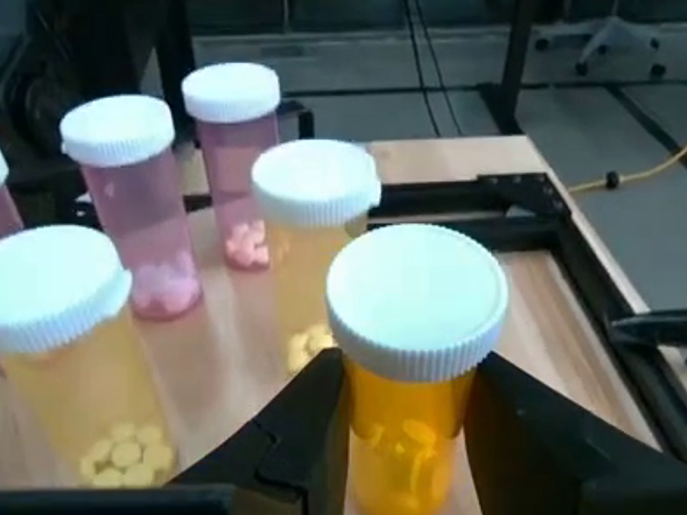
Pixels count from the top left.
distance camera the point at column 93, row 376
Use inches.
Its depth is about 4.0 inches.
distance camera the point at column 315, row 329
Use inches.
Its depth is about 5.9 inches.
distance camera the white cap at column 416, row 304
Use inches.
Its depth is about 3.2 inches.
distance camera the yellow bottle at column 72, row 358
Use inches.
Its depth is about 3.8 inches.
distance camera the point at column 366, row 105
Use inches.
Its depth is about 100.9 inches.
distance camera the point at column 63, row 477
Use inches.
Its depth is about 5.2 inches.
